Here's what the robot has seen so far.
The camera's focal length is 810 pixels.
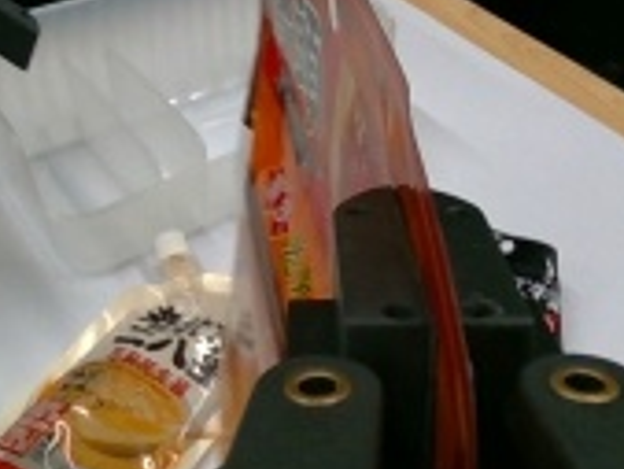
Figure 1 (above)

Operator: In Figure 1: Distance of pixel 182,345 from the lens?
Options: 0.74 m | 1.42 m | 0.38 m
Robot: 0.38 m
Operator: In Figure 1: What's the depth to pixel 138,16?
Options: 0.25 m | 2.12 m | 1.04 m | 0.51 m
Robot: 0.51 m
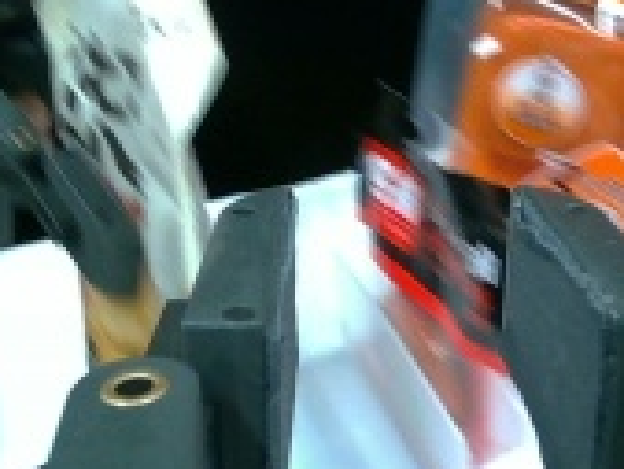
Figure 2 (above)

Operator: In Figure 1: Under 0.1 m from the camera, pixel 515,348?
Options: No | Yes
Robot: Yes
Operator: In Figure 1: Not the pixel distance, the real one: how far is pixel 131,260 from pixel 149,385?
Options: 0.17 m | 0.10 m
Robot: 0.10 m
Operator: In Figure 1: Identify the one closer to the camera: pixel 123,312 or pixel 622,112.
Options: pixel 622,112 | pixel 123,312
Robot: pixel 123,312
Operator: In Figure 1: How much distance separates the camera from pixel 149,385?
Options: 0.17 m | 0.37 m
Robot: 0.37 m
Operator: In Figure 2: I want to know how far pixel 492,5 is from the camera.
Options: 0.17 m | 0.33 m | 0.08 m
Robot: 0.33 m
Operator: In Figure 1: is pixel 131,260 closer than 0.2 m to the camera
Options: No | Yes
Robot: No
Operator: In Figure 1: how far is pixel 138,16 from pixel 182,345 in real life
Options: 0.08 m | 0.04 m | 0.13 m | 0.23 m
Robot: 0.23 m
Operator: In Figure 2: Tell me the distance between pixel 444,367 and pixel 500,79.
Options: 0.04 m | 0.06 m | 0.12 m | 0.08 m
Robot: 0.12 m
